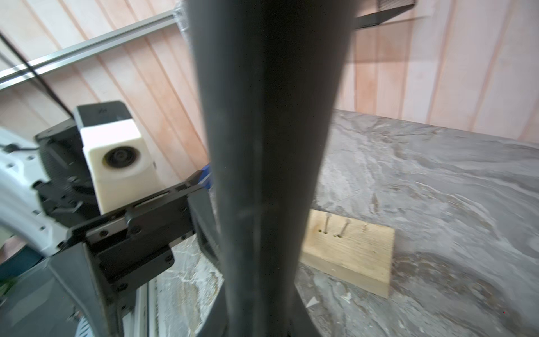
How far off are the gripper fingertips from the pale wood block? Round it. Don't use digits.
nine inches
